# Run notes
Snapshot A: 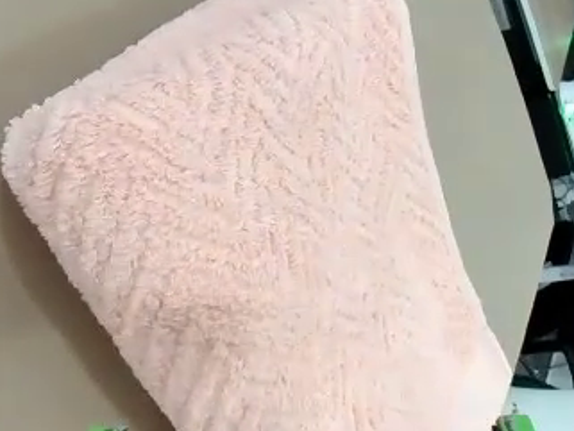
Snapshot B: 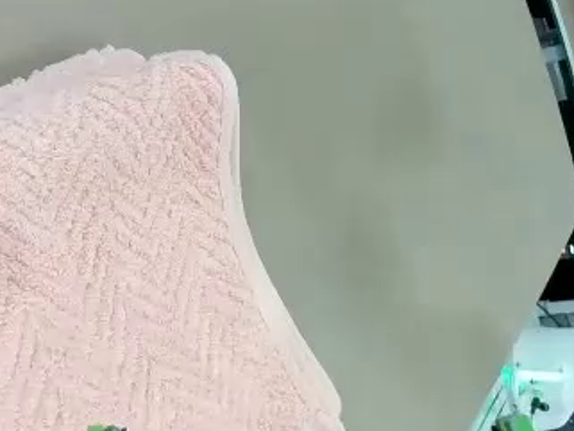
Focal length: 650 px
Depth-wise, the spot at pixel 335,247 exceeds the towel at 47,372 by 0.233 meters.
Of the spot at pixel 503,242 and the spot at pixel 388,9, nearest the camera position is the spot at pixel 388,9.
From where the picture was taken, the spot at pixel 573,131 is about 1.937 meters away.
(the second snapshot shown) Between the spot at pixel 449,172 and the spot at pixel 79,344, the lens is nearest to the spot at pixel 79,344.
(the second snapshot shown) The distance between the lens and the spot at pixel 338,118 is 0.512 meters.
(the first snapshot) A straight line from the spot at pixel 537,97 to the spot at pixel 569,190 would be 0.342 meters long.
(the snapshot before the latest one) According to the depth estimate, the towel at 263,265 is 0.195 meters from the camera.
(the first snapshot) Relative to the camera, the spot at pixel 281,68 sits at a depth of 0.217 meters.
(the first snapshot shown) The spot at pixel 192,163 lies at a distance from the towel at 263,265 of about 0.039 meters.
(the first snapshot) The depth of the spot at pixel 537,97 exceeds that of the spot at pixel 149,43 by 1.381 meters.
